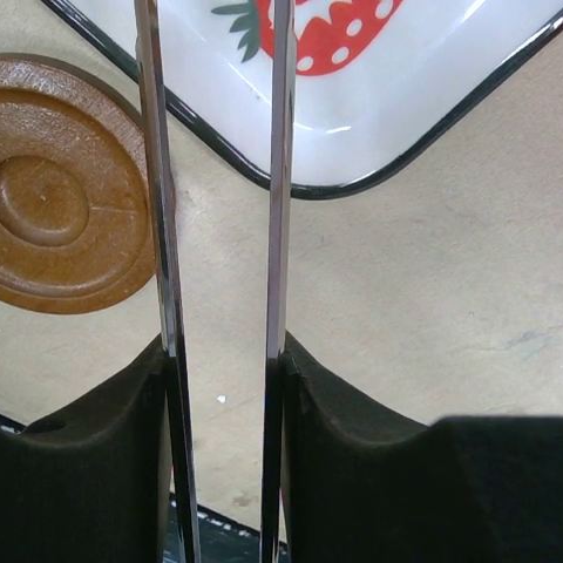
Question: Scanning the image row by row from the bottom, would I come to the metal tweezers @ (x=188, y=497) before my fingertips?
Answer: yes

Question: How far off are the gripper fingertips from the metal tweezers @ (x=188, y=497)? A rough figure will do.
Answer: 0.05 meters

